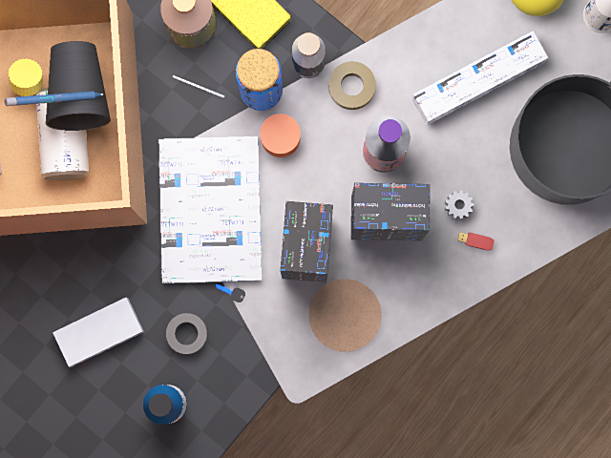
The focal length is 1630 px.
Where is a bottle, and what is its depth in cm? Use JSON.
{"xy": [164, 404], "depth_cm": 212.8}
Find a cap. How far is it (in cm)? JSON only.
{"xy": [25, 77], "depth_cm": 222.2}
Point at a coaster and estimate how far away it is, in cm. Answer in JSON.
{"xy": [345, 315], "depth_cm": 226.1}
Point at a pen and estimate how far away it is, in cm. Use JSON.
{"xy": [51, 98], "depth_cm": 211.7}
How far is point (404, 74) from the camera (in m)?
2.298
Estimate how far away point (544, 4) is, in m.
2.243
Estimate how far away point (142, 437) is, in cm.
224.9
